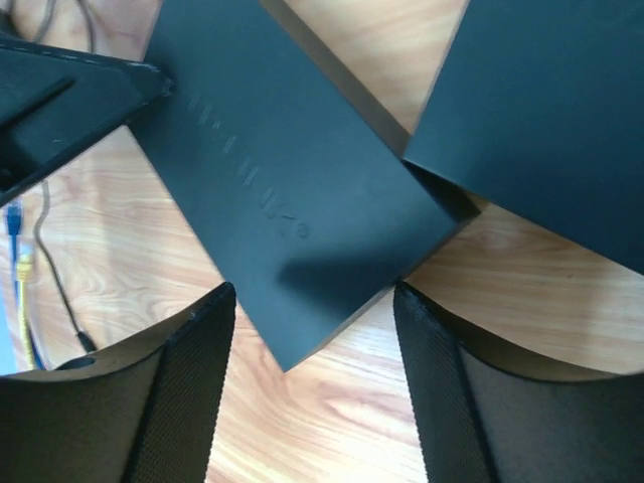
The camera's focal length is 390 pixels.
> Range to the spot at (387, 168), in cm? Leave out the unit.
11.8
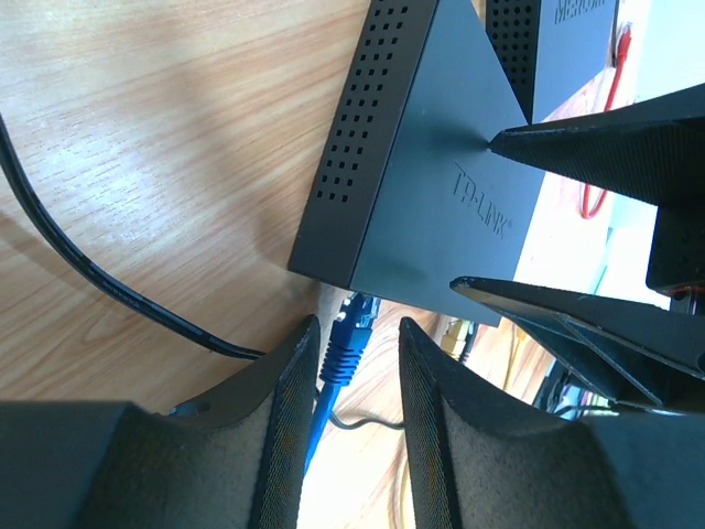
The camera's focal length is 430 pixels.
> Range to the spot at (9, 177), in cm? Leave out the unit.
7.4
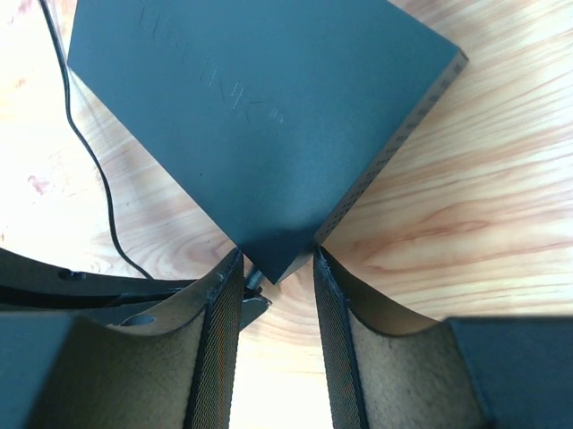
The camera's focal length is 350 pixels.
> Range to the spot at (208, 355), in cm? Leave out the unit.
7.8
